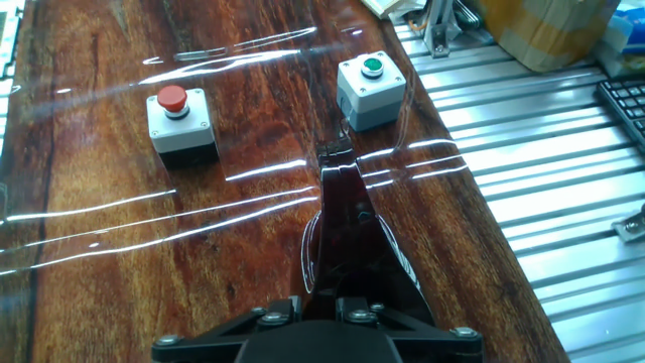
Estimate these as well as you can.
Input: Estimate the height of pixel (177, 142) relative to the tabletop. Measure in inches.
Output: 2.1 inches.
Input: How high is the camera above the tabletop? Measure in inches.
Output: 19.7 inches.
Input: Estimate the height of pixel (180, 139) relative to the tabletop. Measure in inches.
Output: 2.3 inches.
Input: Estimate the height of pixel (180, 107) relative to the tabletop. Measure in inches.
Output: 3.5 inches.
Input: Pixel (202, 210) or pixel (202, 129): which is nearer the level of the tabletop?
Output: Pixel (202, 210).
